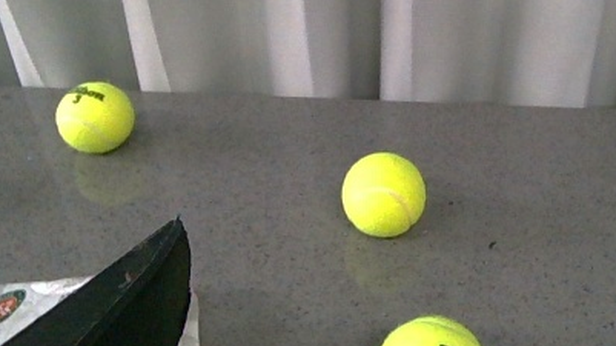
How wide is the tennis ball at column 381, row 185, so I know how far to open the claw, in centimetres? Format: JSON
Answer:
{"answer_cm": 6.6}
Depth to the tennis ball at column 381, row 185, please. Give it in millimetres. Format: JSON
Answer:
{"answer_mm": 473}
